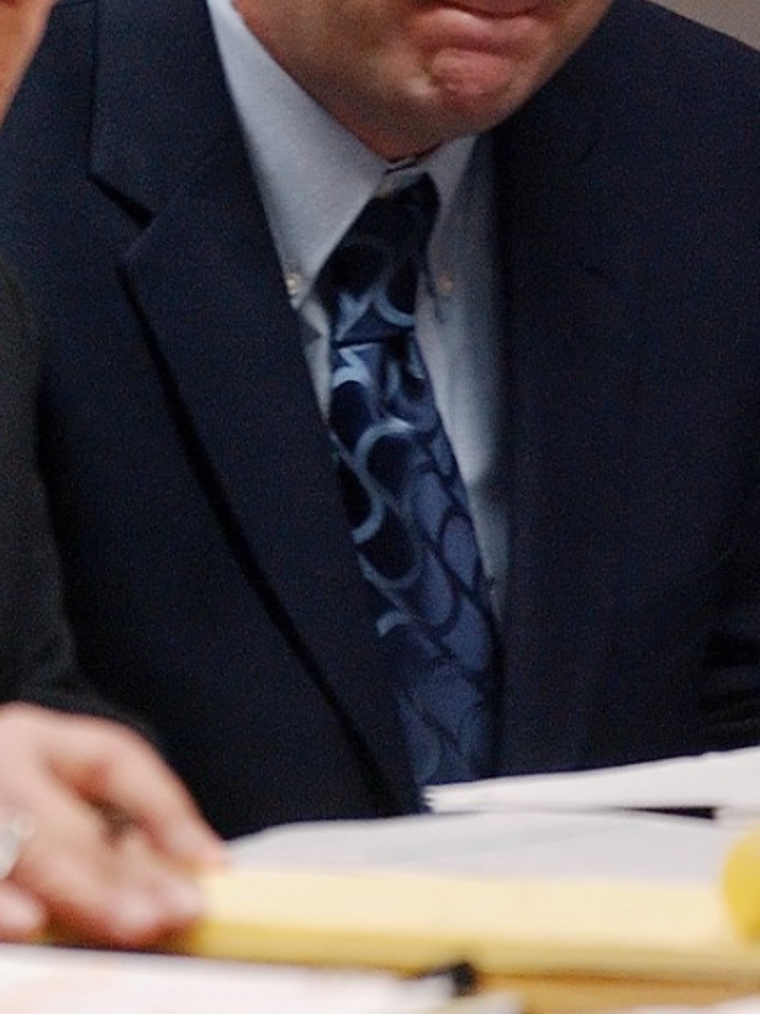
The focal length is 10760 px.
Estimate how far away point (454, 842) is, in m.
3.37
